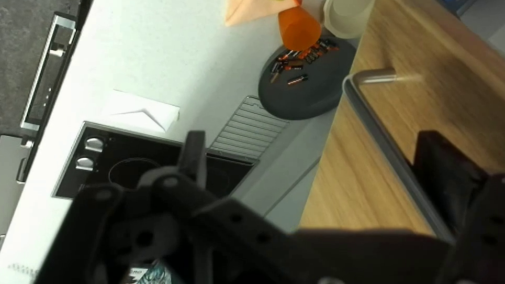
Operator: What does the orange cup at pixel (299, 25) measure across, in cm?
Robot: Around 7.9 cm, I'd say.
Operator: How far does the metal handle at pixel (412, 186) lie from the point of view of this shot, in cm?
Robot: Roughly 14.8 cm.
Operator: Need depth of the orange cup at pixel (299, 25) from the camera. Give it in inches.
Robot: Estimated at 29.9 in.
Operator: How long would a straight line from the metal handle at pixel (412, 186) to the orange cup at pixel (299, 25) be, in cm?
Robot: Just about 63.9 cm.
